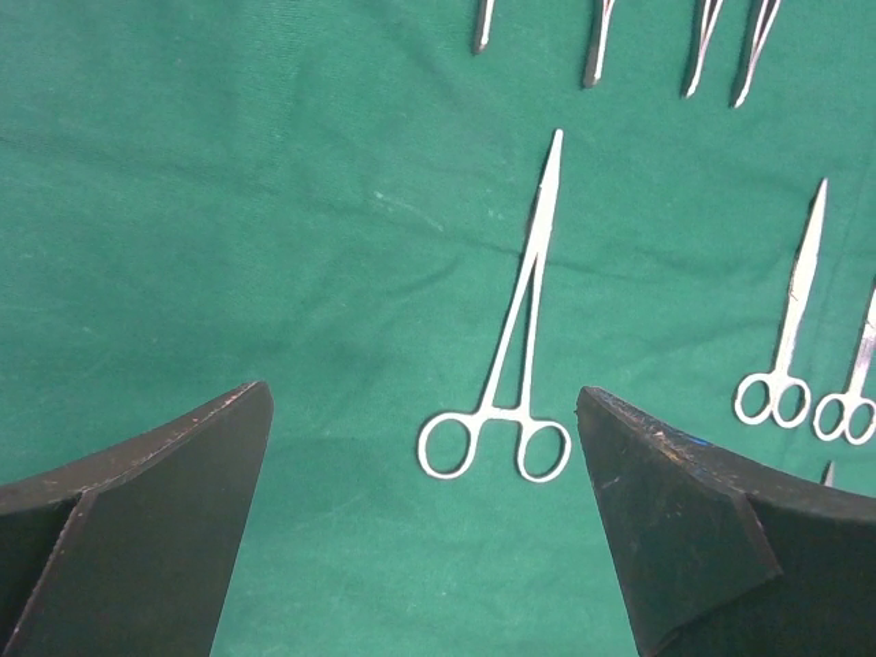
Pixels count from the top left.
Give the depth of the paired scissors @ [487, 411] relative to the camera. (in cm) Leave out the unit.
Answer:
24.6
Give the depth of the instrument @ [853, 400] relative to the camera. (in cm) Leave out the unit.
Answer:
31.4
Right or left: which way to slide the gripper toward the paired scissors @ [487, 411]?
Answer:
right
